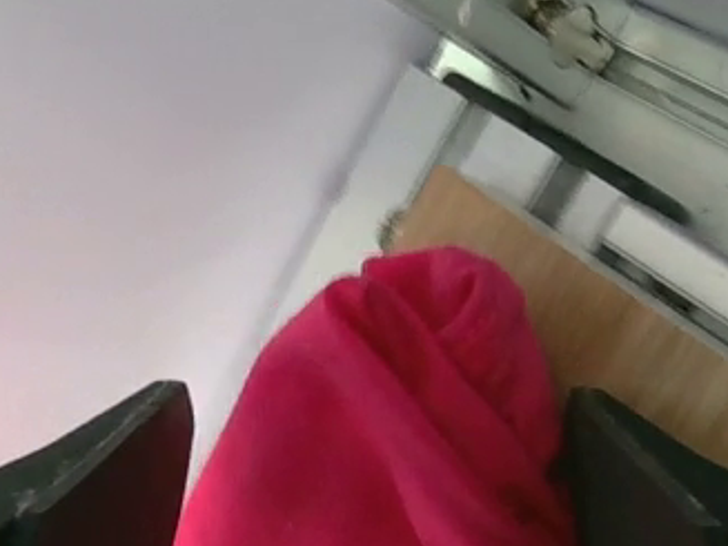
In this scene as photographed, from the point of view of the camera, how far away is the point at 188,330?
8.58 inches

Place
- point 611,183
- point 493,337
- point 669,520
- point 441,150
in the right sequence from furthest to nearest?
point 441,150
point 611,183
point 493,337
point 669,520

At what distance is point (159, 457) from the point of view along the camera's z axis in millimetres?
136

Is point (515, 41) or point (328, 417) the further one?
point (515, 41)

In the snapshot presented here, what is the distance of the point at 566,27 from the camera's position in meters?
0.196

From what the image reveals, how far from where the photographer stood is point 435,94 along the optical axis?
205 millimetres

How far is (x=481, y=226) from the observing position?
0.170m

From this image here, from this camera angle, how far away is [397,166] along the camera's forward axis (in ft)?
0.687

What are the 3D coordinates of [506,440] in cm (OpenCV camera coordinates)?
(2.1, 2.4, 12.5)

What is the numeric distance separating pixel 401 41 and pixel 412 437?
0.116 metres

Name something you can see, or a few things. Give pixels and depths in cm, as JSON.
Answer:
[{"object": "metal post", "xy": [564, 7], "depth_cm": 19.3}, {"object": "pink cloth", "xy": [386, 533], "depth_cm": 13.0}]

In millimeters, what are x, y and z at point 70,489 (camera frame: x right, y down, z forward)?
(-33, 25, 99)

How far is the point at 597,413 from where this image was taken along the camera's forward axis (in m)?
0.133

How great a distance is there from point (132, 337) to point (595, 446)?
0.396 feet

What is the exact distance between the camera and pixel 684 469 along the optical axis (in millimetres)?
106

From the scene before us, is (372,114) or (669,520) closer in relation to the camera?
(669,520)

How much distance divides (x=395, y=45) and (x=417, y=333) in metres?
0.101

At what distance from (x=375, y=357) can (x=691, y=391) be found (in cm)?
5.2
